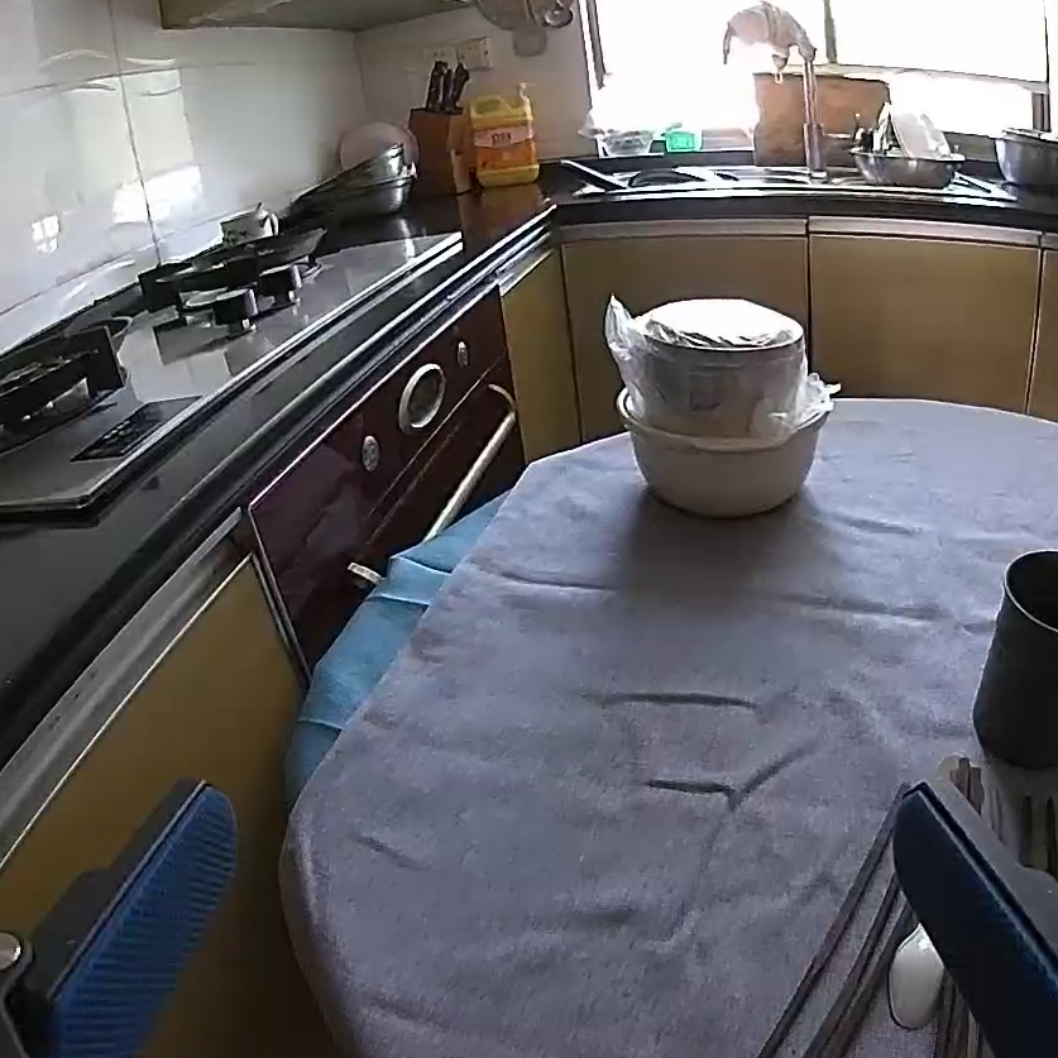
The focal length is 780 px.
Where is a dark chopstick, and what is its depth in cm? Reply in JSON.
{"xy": [837, 932], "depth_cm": 32.7}
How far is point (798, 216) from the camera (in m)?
1.155
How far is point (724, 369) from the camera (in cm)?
57.2
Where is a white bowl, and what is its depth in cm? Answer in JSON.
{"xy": [697, 475], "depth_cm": 61.7}
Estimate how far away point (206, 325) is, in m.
0.767
